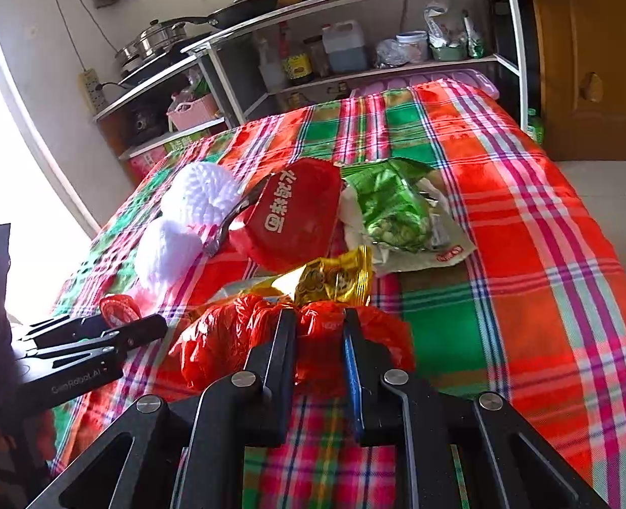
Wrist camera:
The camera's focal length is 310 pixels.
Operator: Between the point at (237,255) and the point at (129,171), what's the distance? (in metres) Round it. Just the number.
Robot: 1.47
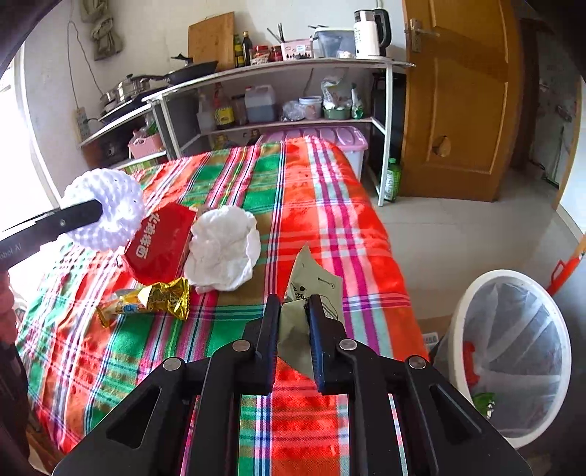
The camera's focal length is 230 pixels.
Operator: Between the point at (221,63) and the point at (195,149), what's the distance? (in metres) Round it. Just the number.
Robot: 0.54
